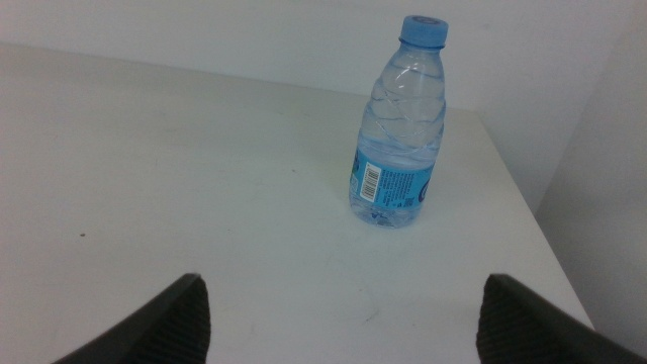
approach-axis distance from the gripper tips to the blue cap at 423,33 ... 0.222m
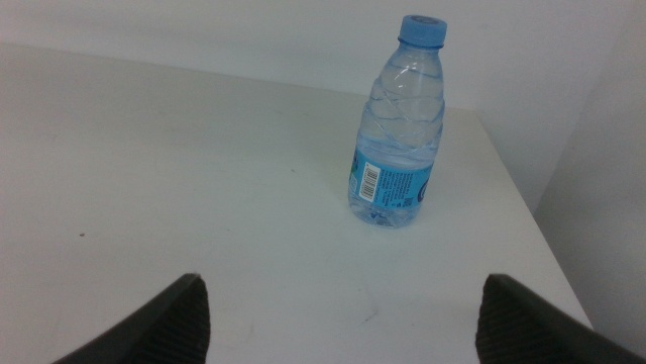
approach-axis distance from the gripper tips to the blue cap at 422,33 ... 0.221m
